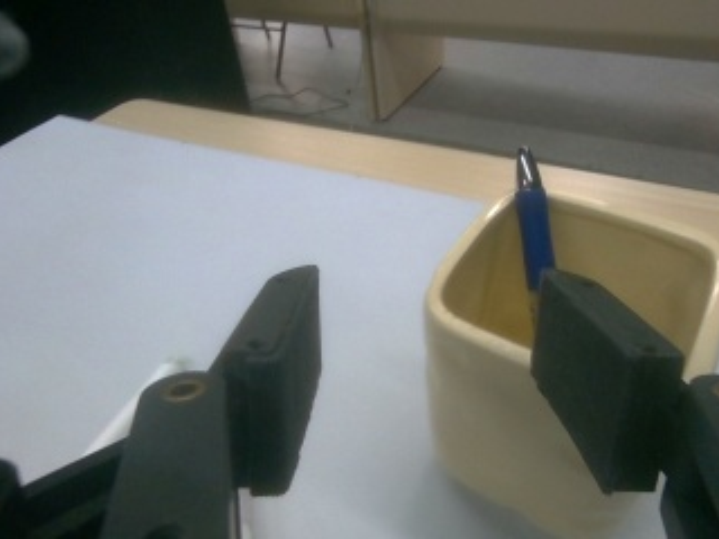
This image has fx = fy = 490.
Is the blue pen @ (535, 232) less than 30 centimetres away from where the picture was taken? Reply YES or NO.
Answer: YES.
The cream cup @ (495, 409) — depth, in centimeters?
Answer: Maybe 15.5 centimetres.
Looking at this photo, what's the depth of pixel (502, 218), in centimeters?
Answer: 18.4 centimetres or so.
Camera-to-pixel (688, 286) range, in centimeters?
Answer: Pixel (688, 286) sits about 16.6 centimetres away.
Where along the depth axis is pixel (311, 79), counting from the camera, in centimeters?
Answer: It's roughly 213.8 centimetres from the lens.
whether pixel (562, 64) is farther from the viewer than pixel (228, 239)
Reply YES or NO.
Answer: YES.
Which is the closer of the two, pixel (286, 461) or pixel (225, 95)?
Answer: Pixel (286, 461) is nearer the lens.
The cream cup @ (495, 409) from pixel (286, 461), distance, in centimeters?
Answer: 9.8 centimetres
